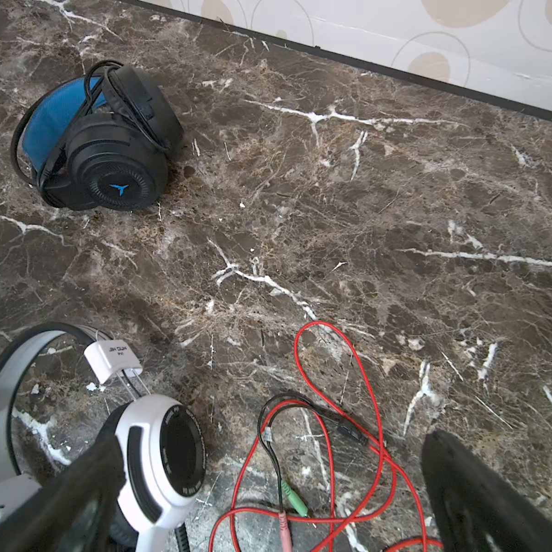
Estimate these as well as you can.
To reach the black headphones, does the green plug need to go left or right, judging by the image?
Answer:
left
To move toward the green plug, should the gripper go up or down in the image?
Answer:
down
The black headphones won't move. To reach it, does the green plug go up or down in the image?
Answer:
up
